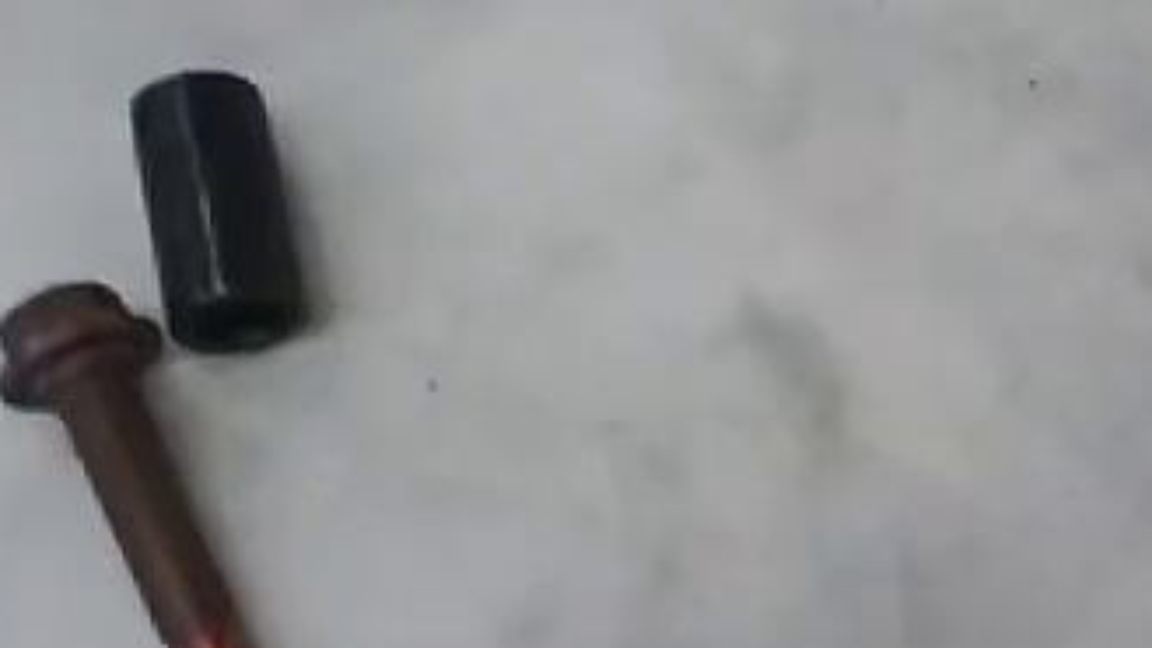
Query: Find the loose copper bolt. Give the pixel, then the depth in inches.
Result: (162, 572), 8.1 inches
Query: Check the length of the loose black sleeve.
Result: 1.4 inches
